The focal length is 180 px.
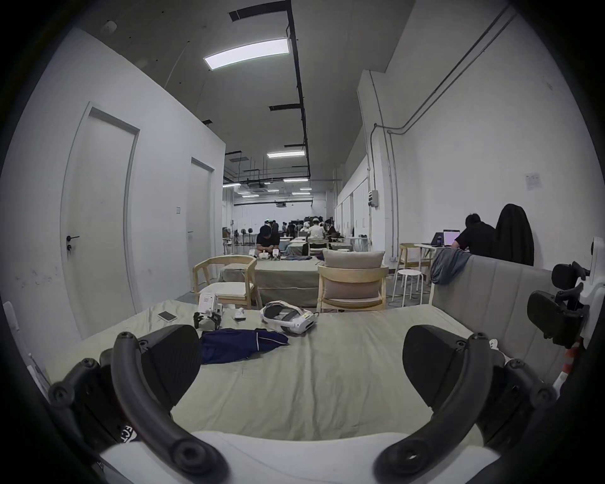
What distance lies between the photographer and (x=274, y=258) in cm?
293.6

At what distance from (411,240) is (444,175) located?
1616 millimetres

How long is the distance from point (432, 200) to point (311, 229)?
127.72 inches

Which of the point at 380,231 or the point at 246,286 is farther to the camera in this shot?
the point at 380,231

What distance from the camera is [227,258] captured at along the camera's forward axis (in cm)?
183.0

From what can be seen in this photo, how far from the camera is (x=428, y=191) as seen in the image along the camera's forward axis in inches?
108.13

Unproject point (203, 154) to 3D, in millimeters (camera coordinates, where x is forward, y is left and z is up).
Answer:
(2827, 1905, 1678)

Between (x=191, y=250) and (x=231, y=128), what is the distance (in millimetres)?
5938

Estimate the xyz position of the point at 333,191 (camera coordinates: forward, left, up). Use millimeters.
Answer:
(7675, -1363, 2254)

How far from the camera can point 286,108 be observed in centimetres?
519.2

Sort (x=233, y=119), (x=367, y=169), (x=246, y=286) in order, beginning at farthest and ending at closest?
(x=233, y=119) > (x=367, y=169) > (x=246, y=286)

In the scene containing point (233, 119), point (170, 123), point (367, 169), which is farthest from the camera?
point (233, 119)

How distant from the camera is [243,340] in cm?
63.9

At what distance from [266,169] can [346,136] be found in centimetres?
407.7

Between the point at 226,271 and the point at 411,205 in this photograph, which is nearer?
the point at 226,271

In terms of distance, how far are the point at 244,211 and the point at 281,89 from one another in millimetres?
5128

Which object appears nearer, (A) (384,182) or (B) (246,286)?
(B) (246,286)

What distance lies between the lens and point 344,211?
7.391 metres

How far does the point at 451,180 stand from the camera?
2.032 meters

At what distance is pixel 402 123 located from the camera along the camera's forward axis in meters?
3.170

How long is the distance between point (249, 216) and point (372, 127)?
587.4cm

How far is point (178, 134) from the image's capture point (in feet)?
6.614

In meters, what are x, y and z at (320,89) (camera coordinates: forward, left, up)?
(4.181, -0.547, 4.697)
